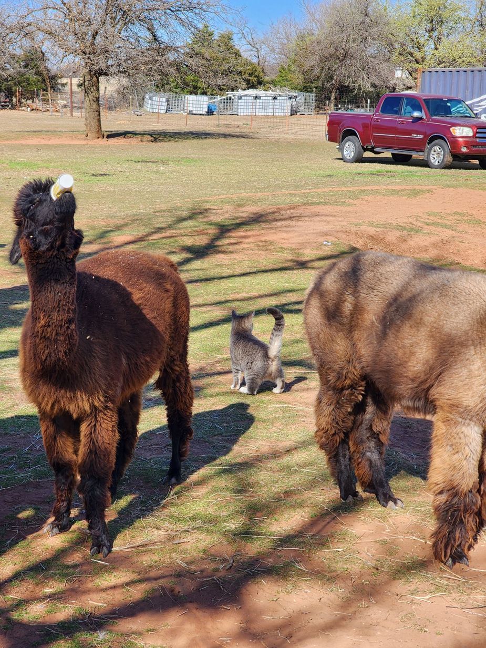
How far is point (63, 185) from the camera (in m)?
3.480
